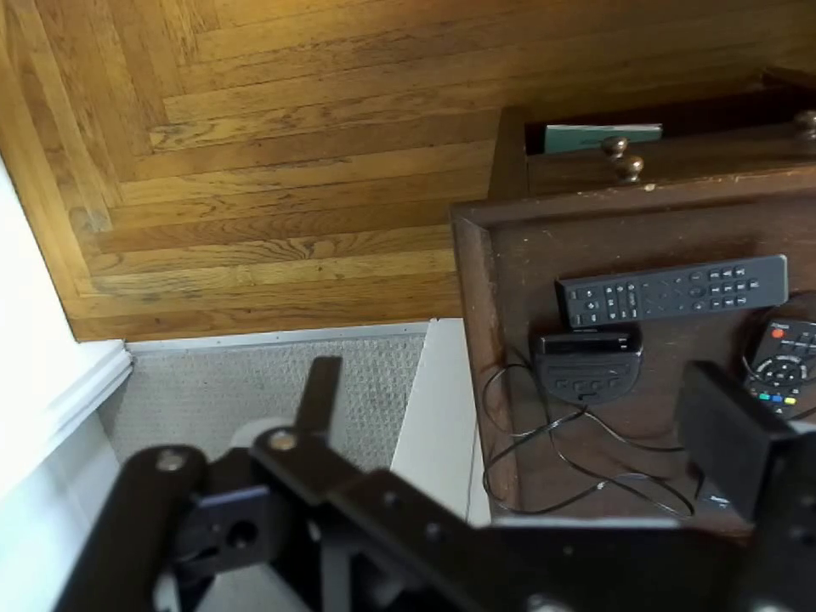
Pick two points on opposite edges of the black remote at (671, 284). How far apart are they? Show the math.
Actual size ≈ 4.3 cm
Opposite edges: (670, 267), (675, 315)
Size in pixels = √((675 − 670)² + (315 − 267)²) = 48 px
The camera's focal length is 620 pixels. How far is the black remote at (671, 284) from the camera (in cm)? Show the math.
Depth = focal length × actual size / size in pixels = 620 × 4.3 / 48 = 55.5 cm
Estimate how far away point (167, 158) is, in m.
1.324
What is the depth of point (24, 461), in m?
1.247
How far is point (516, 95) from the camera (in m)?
1.136
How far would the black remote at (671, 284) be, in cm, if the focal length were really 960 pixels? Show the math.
Depth = focal length × actual size / size in pixels = 960 × 4.3 / 48 = 86.0 cm
